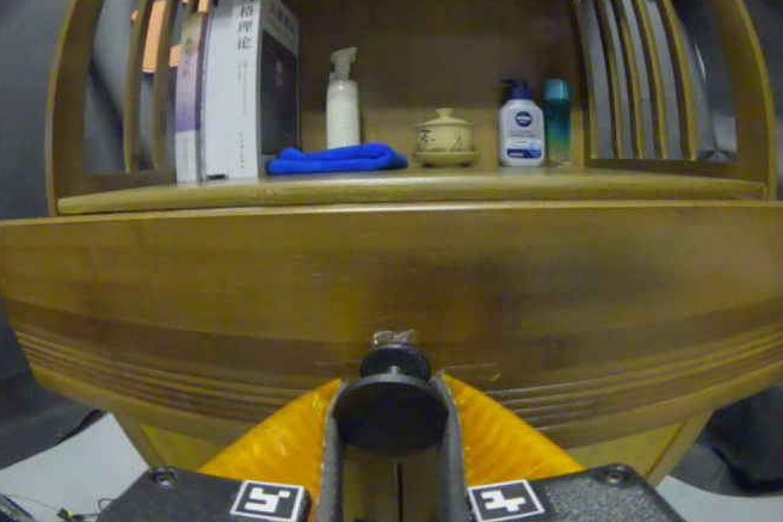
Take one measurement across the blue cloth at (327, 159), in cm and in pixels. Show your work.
Real span ≈ 14.5 cm
Edges: (268, 162), (402, 156)
Span in the image = √((402 − 268)² + (162 − 156)²) = 134 px
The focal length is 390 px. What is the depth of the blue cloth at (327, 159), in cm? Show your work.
Distance = focal length × real span / span in the image = 390 × 14.5 / 134 = 42.2 cm
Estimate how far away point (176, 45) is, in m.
0.36
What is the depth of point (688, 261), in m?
0.13
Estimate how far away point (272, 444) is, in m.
0.09
